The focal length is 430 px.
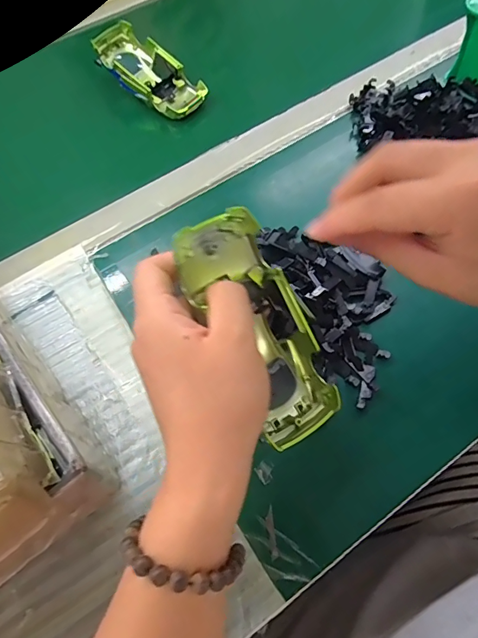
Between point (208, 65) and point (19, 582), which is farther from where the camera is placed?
point (208, 65)

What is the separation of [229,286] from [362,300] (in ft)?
0.475

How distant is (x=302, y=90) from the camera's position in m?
0.916

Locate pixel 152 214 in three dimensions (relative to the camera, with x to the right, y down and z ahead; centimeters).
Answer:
(-7.9, -9.5, 39.0)

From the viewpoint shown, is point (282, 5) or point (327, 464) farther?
point (282, 5)

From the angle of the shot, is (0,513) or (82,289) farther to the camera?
(82,289)

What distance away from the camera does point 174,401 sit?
7.86 inches

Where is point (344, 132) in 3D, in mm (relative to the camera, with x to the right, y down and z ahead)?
(106, -187, 429)

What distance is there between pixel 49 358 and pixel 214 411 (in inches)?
7.46

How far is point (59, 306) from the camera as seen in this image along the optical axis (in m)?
0.350

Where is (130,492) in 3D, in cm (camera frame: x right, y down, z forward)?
(-7.2, 11.5, 28.2)

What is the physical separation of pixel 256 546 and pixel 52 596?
4.95 inches

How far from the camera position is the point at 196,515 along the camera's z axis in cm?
18.5

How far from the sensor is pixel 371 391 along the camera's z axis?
0.982 feet

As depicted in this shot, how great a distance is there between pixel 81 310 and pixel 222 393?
0.202 meters

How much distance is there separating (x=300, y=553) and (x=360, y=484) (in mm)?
57

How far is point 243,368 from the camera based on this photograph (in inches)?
7.79

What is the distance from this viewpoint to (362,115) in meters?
0.420

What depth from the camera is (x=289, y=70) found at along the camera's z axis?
89.1cm

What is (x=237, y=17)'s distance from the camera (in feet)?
2.618

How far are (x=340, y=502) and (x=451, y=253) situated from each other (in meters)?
0.173

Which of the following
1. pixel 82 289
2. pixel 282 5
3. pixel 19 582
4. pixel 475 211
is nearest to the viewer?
pixel 475 211

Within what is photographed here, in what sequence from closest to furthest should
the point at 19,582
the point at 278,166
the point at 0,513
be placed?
the point at 0,513 < the point at 19,582 < the point at 278,166
